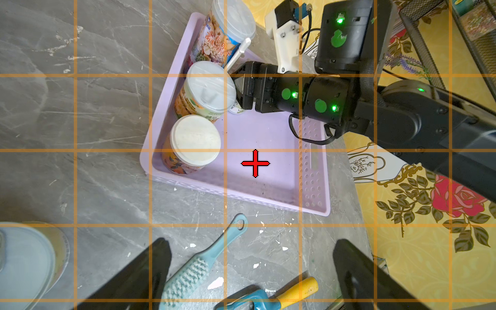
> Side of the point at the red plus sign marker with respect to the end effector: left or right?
right
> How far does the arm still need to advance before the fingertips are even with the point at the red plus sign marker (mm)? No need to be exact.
255
